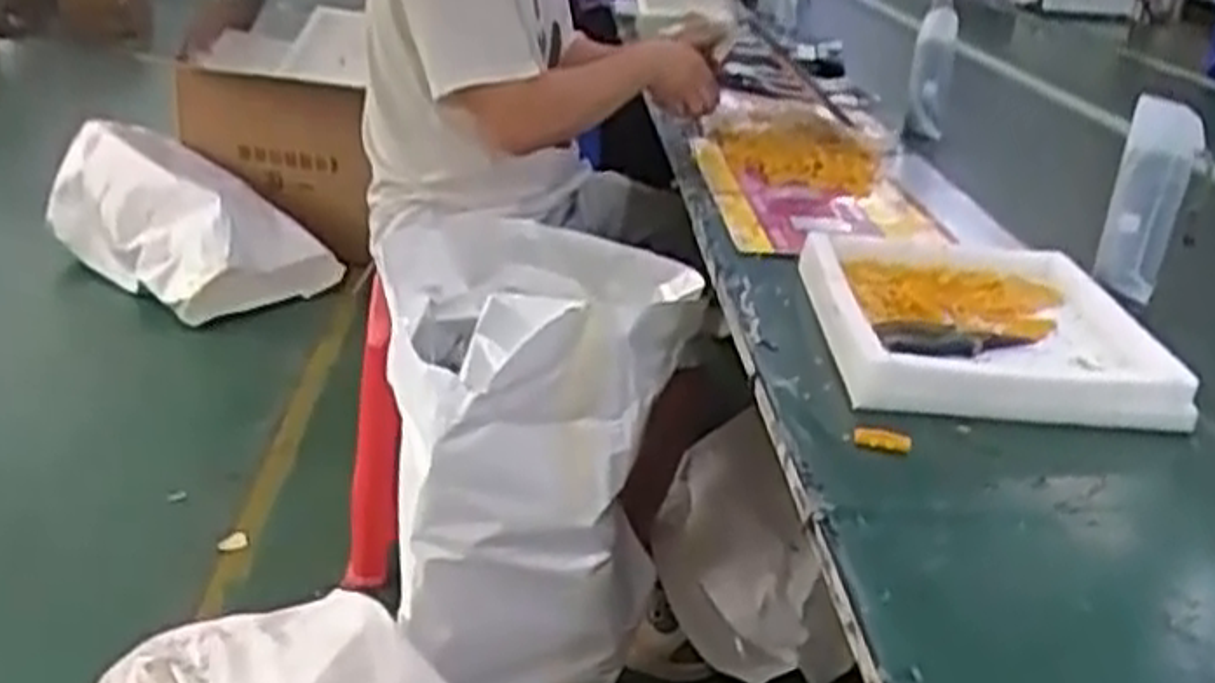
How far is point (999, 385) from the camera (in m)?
1.104
